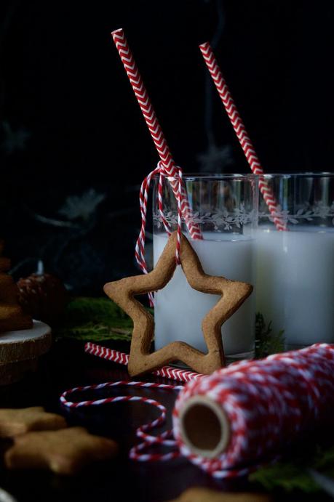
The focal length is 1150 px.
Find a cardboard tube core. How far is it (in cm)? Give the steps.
Pixel: (204, 426)
Opposite edges: (193, 397), (215, 456)
Apparent size = √((215 - 193)² + (456 - 397)²) = 63 px
True size ≈ 2.8 cm
Distance from the camera = focal length × true size / apparent size = 1150 × 2.8 / 63 = 51.1 cm
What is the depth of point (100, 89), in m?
0.907
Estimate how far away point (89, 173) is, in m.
0.923
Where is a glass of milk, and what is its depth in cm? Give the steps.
Pixel: (215, 257)
Opposite edges: (201, 350), (217, 176)
Apparent size = √((217 - 201)² + (350 - 176)²) = 175 px
True size ≈ 9.7 cm
Distance from the camera = focal length × true size / apparent size = 1150 × 9.7 / 175 = 63.7 cm
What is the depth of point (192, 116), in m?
0.901
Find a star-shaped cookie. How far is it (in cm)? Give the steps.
Pixel: (147, 322)
Opposite edges: (129, 373), (207, 274)
Apparent size = √((207 - 129)² + (373 - 274)²) = 126 px
True size ≈ 6.8 cm
Distance from the camera = focal length × true size / apparent size = 1150 × 6.8 / 126 = 62.1 cm
